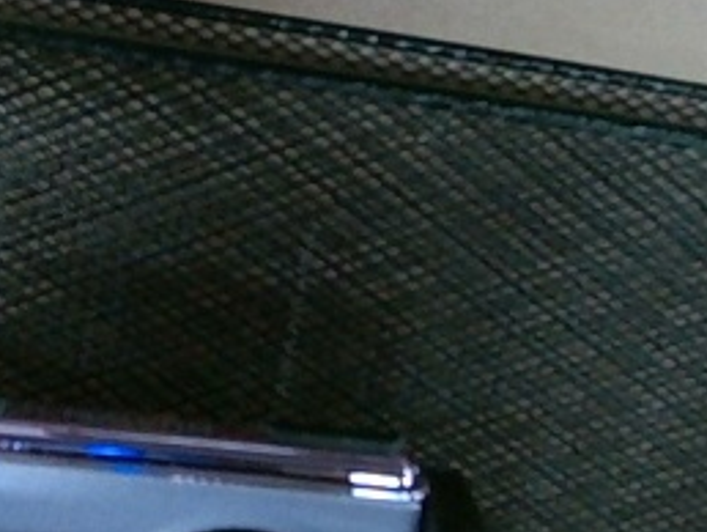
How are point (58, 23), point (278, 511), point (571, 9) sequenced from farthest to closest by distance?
1. point (571, 9)
2. point (58, 23)
3. point (278, 511)

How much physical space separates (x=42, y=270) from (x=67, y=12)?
0.176 feet

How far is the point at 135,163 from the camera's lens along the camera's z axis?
211 millimetres

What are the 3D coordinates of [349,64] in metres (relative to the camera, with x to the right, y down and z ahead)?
(-0.001, -0.040, 0.212)

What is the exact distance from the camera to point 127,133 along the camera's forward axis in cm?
20.8

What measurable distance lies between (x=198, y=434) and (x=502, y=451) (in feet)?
0.39

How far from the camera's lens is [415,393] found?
0.24 m

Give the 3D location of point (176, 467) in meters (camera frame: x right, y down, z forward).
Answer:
(-0.022, 0.025, 0.135)

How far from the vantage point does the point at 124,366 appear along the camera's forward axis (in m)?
0.23

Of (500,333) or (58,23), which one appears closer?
(58,23)

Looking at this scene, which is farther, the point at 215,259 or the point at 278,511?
the point at 215,259

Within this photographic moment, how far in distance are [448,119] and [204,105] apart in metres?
0.05

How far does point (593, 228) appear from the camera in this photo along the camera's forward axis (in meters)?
0.23

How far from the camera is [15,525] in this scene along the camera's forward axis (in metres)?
0.13

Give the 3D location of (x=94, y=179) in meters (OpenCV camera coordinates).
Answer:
(-0.052, -0.017, 0.210)

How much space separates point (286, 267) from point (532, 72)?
64mm

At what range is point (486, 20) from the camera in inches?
8.54

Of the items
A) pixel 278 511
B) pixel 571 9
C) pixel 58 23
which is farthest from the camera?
pixel 571 9

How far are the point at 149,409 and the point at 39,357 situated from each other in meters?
0.03

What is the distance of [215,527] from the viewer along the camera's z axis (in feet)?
0.45

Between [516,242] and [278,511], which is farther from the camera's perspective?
[516,242]

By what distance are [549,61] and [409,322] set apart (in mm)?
62

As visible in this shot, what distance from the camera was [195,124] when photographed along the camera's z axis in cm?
21.0
